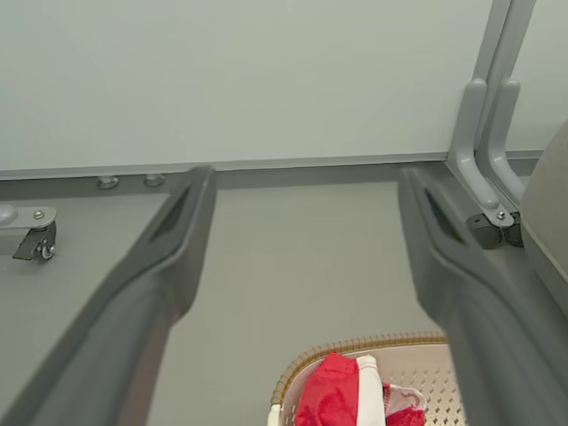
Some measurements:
The z-distance from the camera to the spot at (375, 415) is 0.417 meters.
Given the spot at (249, 0) and the spot at (521, 268), the farther one from the lens is the spot at (521, 268).
The z-distance from the camera to the spot at (294, 82) is 0.758 meters.
The spot at (531, 353) appears at a camera distance of 0.066 meters.
Given the spot at (199, 130) and the spot at (115, 22), the farther one from the lens is the spot at (199, 130).
The actual distance between the spot at (115, 22) and the spot at (531, 353) is close to 0.721 meters.
